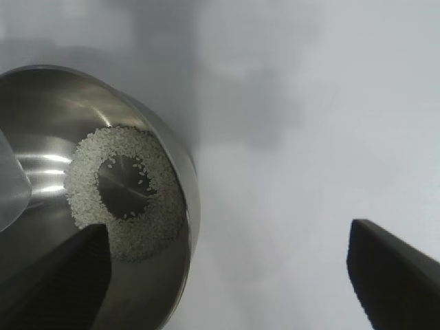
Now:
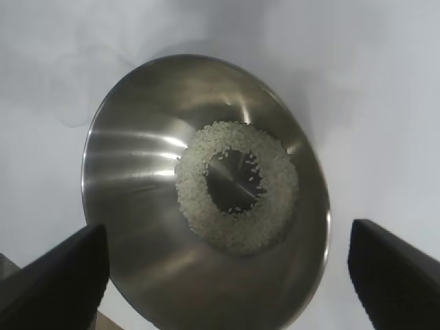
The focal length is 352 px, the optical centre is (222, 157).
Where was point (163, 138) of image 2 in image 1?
[41, 156]
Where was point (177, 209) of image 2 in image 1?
[72, 224]
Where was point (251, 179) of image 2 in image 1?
[140, 182]
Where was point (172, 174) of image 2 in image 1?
[62, 188]
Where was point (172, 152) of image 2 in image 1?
[55, 167]
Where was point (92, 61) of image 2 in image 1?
out of view
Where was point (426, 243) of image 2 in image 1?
[301, 216]
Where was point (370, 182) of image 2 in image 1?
[247, 168]
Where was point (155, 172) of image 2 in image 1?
[42, 190]
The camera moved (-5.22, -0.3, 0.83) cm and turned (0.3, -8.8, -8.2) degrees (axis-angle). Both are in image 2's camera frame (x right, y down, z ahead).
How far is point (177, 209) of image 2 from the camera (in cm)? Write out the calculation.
Same point in image 1: (72, 224)
Lens distortion: small
Corrected for the turn = (72, 224) rotated by (-0.3, 8.8, 8.2) degrees = (125, 205)
Parallax in x = 125 − 177 = -52 px
Pixels from centre = 125 − 222 = -97 px
Depth = (focal length × move right − pixels from centre × move ahead) / parallax = (352 × (-5.22) − (-97) × 0.83) / (-52) = (-1837.44 − (-80.51)) / (-52) = -1756.93 / (-52) = 33.8 cm
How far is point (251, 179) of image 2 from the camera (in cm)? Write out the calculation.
Same point in image 1: (140, 182)
Lens distortion: small
Corrected for the turn = (140, 182) rotated by (-0.3, 8.8, 8.2) degrees = (192, 175)
Parallax in x = 192 − 251 = -59 px
Pixels from centre = 192 − 222 = -30 px
Depth = (focal length × move right − pixels from centre × move ahead) / parallax = (352 × (-5.22) − (-30) × 0.83) / (-59) = (-1837.44 − (-24.9)) / (-59) = -1812.54 / (-59) = 30.7 cm
